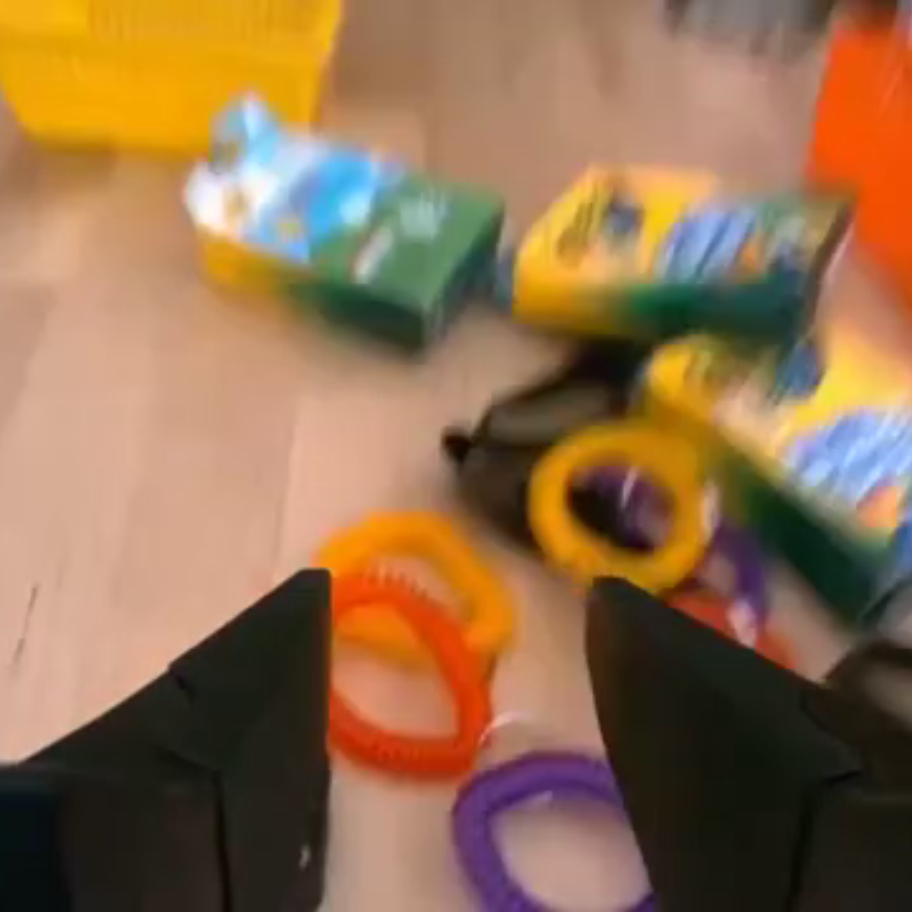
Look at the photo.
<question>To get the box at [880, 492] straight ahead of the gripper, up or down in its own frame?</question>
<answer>down</answer>
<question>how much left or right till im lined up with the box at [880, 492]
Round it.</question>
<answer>0.17 metres to the right</answer>
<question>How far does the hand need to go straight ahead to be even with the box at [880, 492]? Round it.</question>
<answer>roughly 0.17 metres</answer>
